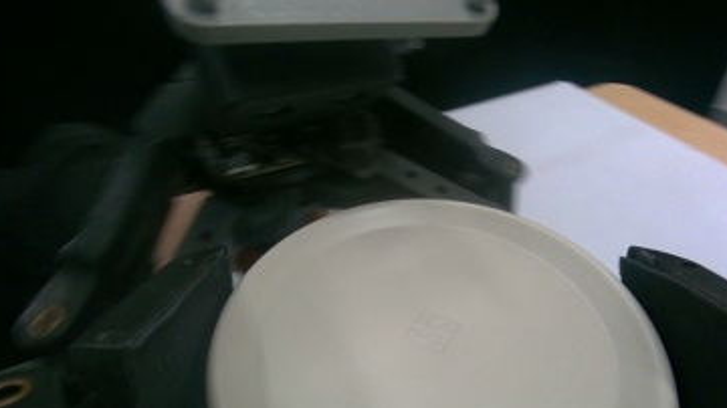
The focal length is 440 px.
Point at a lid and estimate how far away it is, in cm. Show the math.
Location: (437, 354)
Edges: (213, 342), (657, 342)
Span in the image = 657 − 213 = 444 px
True span ≈ 7.5 cm
Depth = focal length × true span ÷ span in the image = 440 × 7.5 ÷ 444 = 7.4 cm
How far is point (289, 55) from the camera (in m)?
0.088
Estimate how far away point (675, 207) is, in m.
0.386
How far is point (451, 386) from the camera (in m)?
0.069
